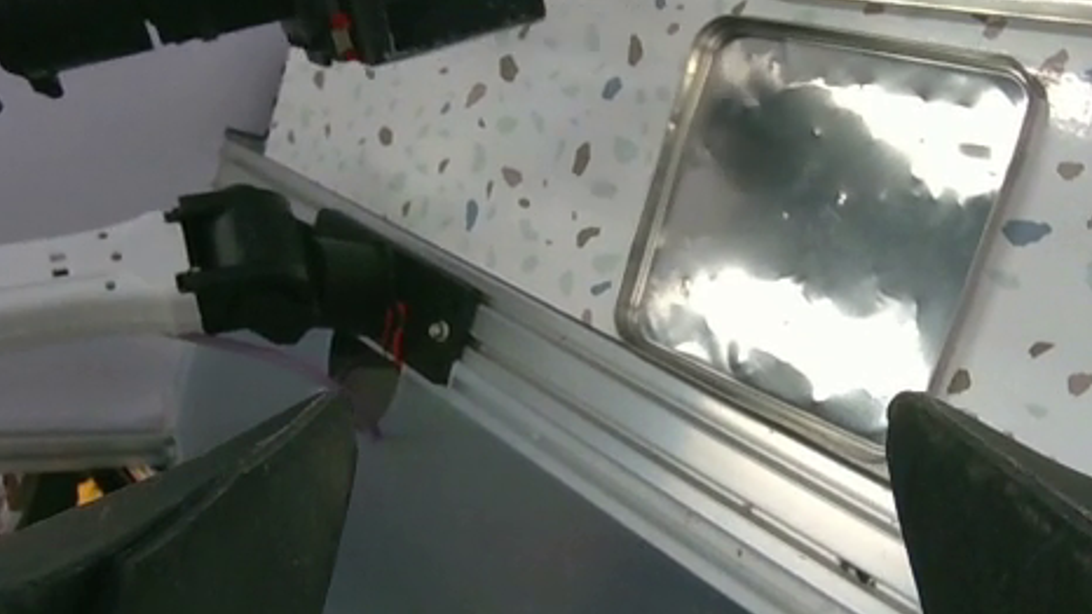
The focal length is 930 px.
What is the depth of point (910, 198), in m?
0.420
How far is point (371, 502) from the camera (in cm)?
66.1
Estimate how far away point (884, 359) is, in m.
0.422
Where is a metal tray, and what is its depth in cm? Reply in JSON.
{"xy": [835, 167], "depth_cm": 44.6}
